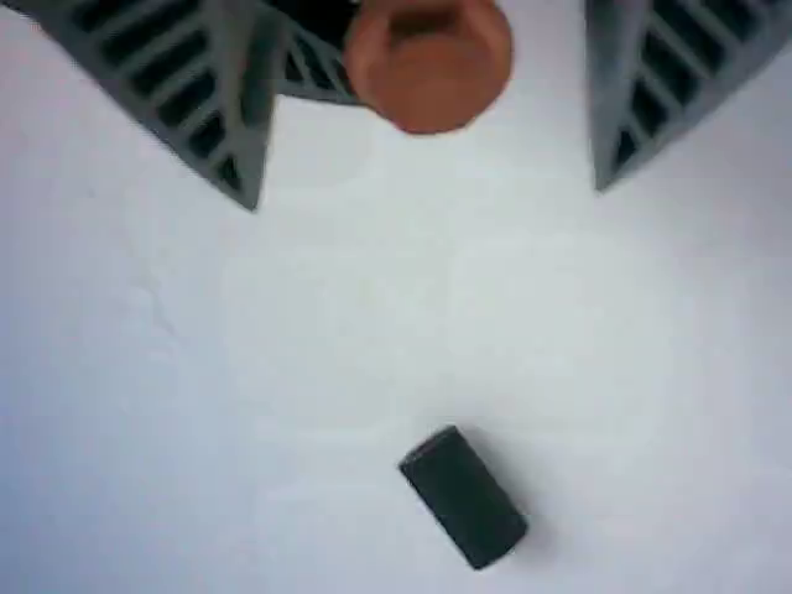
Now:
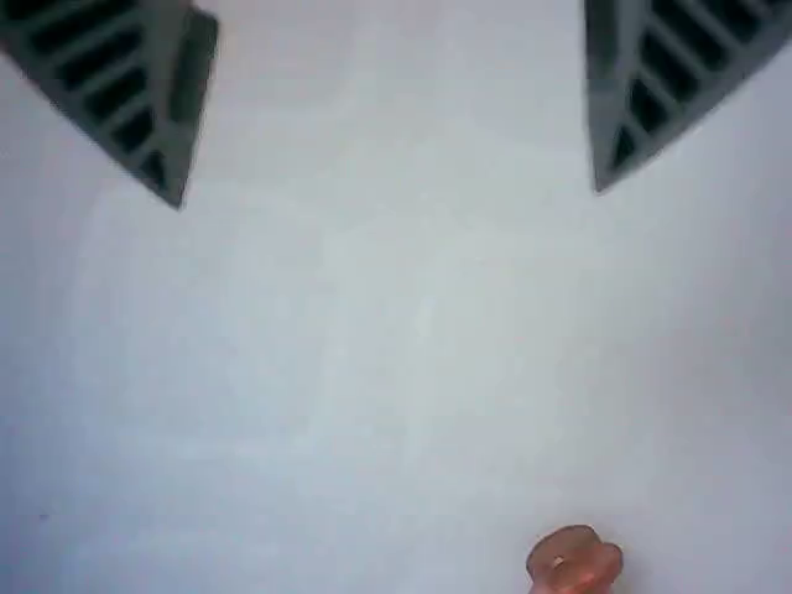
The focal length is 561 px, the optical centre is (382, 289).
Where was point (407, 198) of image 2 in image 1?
[119, 312]
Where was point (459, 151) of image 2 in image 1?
[179, 267]
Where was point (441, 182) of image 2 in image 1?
[158, 297]
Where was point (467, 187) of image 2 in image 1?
[186, 303]
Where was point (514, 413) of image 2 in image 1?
[228, 541]
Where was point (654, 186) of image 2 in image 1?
[364, 306]
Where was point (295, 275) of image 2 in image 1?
out of view
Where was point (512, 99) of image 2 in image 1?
[235, 222]
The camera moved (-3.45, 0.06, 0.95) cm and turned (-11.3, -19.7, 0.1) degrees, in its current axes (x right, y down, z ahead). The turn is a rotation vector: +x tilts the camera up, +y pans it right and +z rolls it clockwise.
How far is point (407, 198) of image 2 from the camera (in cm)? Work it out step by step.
Match in image 1: (119, 312)
Lens distortion: small
Corrected for the turn = (119, 312) rotated by (11.3, 19.7, -0.1) degrees = (328, 203)
Disparity in x = 328 - 407 = -79 px
Pixels from centre = 328 - 382 = -54 px
Depth = (focal length · move right - pixels from centre · move ahead) / disparity = (561 · (-3.45) - (-54) · 0.95) / (-79) = (-1935.45 - (-51.3)) / (-79) = -1884.15 / (-79) = 23.9 cm
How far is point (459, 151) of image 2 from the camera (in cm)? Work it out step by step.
Match in image 1: (179, 267)
Lens distortion: small
Corrected for the turn = (179, 267) rotated by (11.3, 19.7, -0.1) degrees = (378, 158)
Disparity in x = 378 - 459 = -81 px
Pixels from centre = 378 - 382 = -4 px
Depth = (focal length · move right - pixels from centre · move ahead) / disparity = (561 · (-3.45) - (-4) · 0.95) / (-81) = (-1935.45 - (-3.8)) / (-81) = -1931.65 / (-81) = 23.8 cm
